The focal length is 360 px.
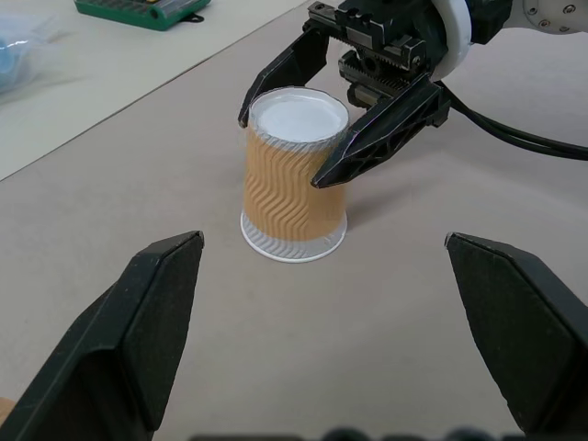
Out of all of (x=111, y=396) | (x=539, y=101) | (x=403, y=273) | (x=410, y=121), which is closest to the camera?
(x=111, y=396)

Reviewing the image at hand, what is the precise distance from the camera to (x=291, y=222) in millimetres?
210

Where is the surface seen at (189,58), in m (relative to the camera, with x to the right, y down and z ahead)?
(-0.112, -0.178, 0.390)

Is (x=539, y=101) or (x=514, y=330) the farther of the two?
(x=539, y=101)

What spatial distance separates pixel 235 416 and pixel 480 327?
4.88 inches

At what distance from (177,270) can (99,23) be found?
487mm

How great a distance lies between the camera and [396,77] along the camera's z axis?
0.651 ft

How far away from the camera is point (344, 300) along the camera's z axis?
20.7 cm

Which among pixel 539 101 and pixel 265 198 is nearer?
pixel 265 198

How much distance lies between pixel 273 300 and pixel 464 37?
0.18 metres

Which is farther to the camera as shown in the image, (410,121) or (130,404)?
(410,121)

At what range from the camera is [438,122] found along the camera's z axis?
202 mm

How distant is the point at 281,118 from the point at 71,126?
220 millimetres

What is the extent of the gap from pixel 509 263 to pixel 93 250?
0.743 feet

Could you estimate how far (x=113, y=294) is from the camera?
6.7 cm

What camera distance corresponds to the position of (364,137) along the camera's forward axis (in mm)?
178

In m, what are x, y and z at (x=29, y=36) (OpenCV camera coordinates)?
(-0.298, -0.211, 0.407)

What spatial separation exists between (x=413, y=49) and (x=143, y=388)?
0.601 ft

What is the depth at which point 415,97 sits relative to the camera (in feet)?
0.59

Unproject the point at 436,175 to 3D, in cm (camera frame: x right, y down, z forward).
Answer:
(10.9, -3.7, 27.8)

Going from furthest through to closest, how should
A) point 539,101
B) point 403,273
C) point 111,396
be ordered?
point 539,101
point 403,273
point 111,396

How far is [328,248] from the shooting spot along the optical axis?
22.9 centimetres

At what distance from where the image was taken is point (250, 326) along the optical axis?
0.20 metres
